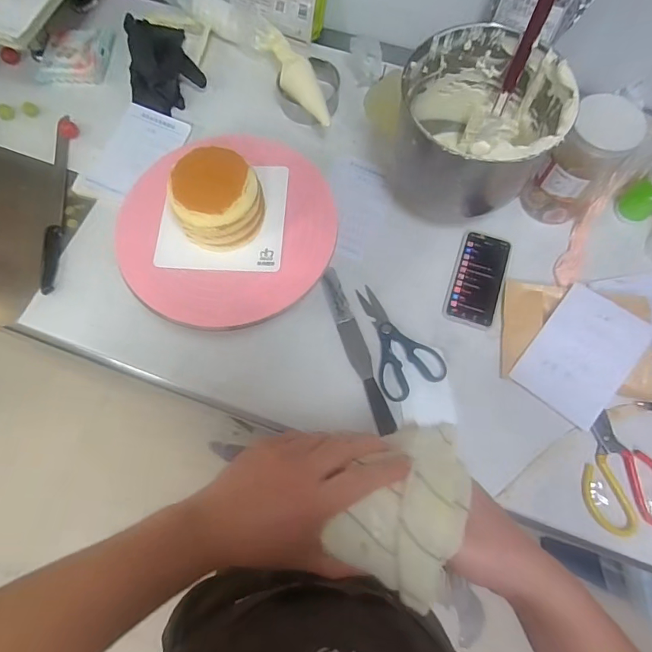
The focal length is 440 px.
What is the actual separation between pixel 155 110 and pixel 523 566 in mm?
886

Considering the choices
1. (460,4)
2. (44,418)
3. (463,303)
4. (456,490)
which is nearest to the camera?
(456,490)

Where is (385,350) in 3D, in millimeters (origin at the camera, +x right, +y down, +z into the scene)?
(90, 37, 659)

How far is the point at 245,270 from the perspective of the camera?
56.1cm

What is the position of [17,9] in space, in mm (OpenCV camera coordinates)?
(-512, -526, 726)

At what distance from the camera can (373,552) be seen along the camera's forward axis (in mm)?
321

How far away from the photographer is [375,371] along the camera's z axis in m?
0.647

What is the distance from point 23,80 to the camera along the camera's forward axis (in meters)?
0.845

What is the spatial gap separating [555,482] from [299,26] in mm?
911

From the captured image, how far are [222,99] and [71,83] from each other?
11.33 inches

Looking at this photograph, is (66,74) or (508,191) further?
(66,74)

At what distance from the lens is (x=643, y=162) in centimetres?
68.1

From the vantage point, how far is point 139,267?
55.7 cm

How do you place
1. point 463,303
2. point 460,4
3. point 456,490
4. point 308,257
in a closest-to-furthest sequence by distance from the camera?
point 456,490, point 308,257, point 463,303, point 460,4

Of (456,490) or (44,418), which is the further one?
(44,418)

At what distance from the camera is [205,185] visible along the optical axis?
51.4 cm

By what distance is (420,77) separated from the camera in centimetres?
64.8

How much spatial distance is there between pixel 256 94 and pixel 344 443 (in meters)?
0.728

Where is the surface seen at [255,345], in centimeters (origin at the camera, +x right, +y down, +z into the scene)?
(-11.1, 3.1, 69.0)

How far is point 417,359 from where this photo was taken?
25.72 inches

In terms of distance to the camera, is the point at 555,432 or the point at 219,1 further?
the point at 219,1

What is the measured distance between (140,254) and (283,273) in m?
0.185

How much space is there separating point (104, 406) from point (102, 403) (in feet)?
0.044
